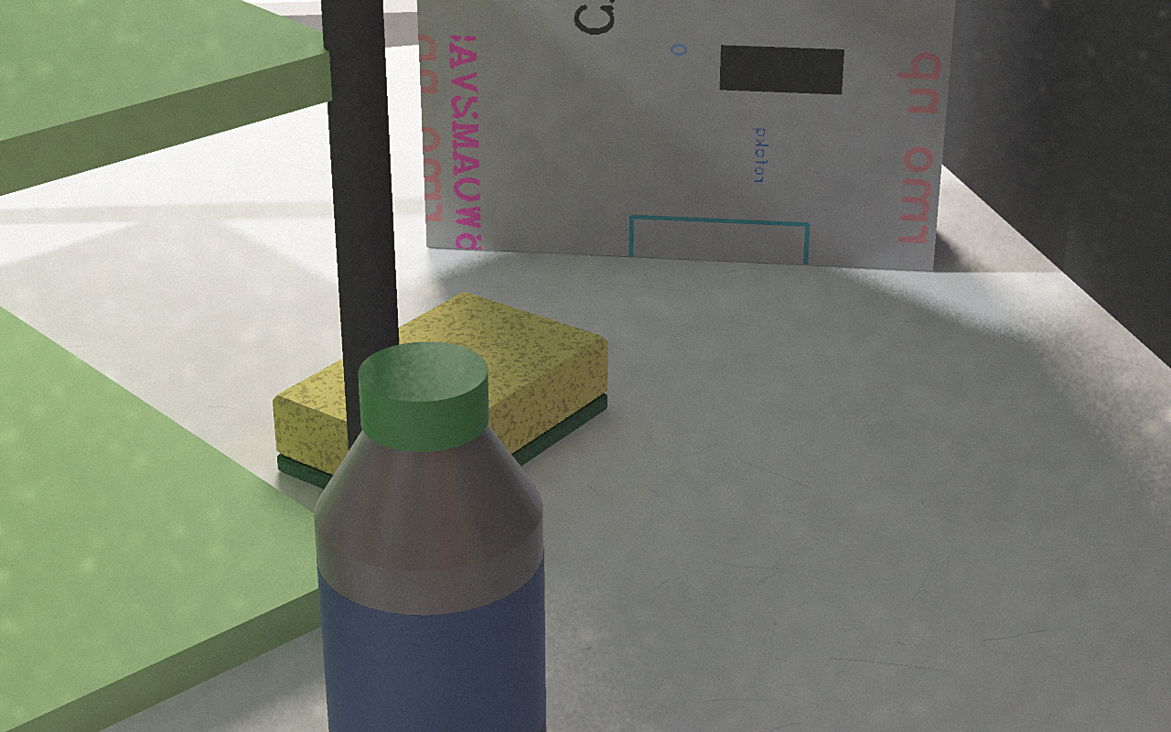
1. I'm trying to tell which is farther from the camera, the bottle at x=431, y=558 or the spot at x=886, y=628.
The spot at x=886, y=628 lies farther out.
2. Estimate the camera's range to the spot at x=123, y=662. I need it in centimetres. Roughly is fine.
I'd estimate 56 centimetres.
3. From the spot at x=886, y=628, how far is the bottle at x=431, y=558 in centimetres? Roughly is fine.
I get 18 centimetres.
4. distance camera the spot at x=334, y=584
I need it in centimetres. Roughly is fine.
49 centimetres from the camera.
